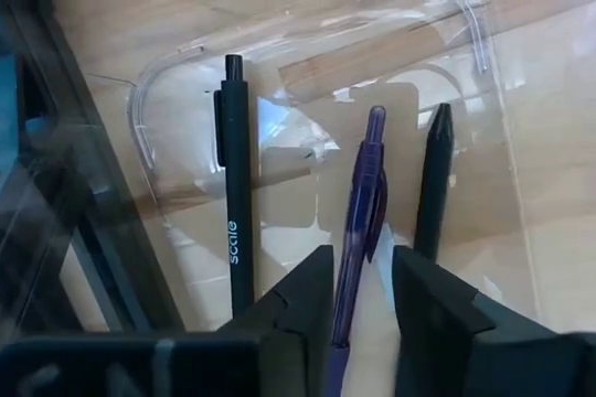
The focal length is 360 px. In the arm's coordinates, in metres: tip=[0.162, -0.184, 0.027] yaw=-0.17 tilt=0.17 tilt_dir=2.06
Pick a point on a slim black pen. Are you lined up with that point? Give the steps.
Slim black pen: at (439, 138)
Spot straight below the gripper: (370, 233)
Gap right in the image: about 0.026 m
Gap up in the image: about 0.036 m
Image right, in the arm's axes = (cos(yaw), sin(yaw)) = (cos(-0.17), sin(-0.17)) = (0.986, -0.169)
Image up, in the arm's axes = (-sin(yaw), cos(yaw)) = (0.169, 0.986)
Move = gap right * image right + gap up * image up = 0.026 * (0.986, -0.169) + 0.036 * (0.169, 0.986) = (0.032, 0.031) m
Goal = tip + move = (0.162, -0.184) + (0.032, 0.031) = (0.194, -0.153) m
Distance to move = sqrt(0.032^2 + 0.031^2) = 0.045 m
Lined up (within 0.02 m)? 0.045 >= 0.02, so no
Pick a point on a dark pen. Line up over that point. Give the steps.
Dark pen: at (366, 204)
Spot straight below the gripper: (370, 233)
Gap right in the image: about -0.001 m
Gap up in the image: about 0.011 m
Image right, in the arm's axes = (cos(yaw), sin(yaw)) = (cos(-0.17), sin(-0.17)) = (0.986, -0.169)
Image up, in the arm's axes = (-sin(yaw), cos(yaw)) = (0.169, 0.986)
Move = gap right * image right + gap up * image up = -0.001 * (0.986, -0.169) + 0.011 * (0.169, 0.986) = (0.001, 0.011) m
Goal = tip + move = (0.162, -0.184) + (0.001, 0.011) = (0.163, -0.173) m
Distance to move = sqrt(0.001^2 + 0.011^2) = 0.011 m
Lined up to begin with (within 0.02 m)? 0.011 < 0.02, so yes
